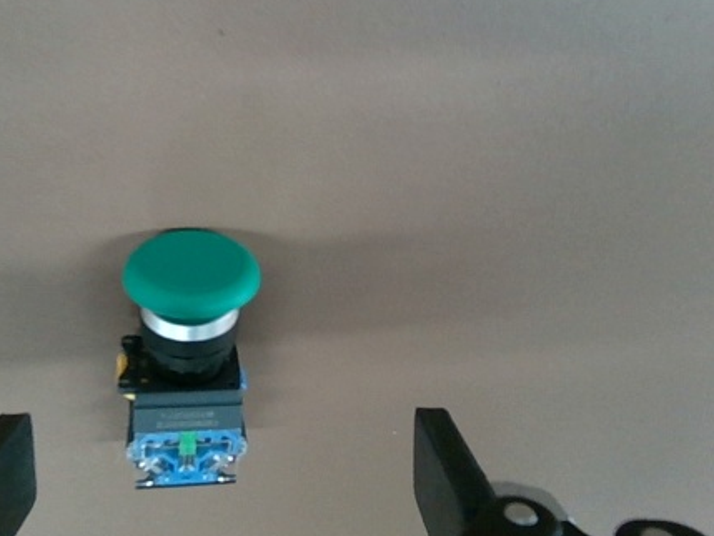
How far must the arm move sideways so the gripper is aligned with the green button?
For the green button: 1.2 cm left.

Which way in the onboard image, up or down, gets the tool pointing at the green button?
Looks like up.

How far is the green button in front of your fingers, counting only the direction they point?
2.1 cm.

